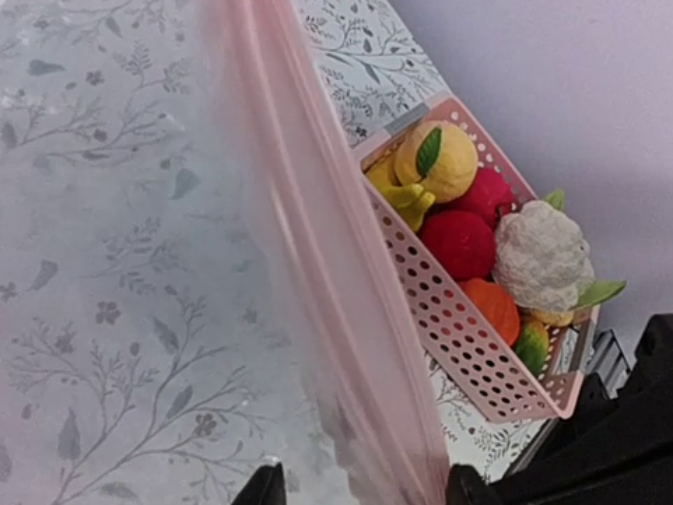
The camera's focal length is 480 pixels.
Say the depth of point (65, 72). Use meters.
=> Around 0.333 meters.
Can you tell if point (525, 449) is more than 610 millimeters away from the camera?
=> No
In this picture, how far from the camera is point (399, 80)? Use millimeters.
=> Maybe 594 millimeters.
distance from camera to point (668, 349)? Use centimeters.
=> Somewhere near 11.4 centimeters.
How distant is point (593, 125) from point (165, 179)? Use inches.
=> That's roughly 22.0 inches.
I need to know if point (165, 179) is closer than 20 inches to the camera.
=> Yes
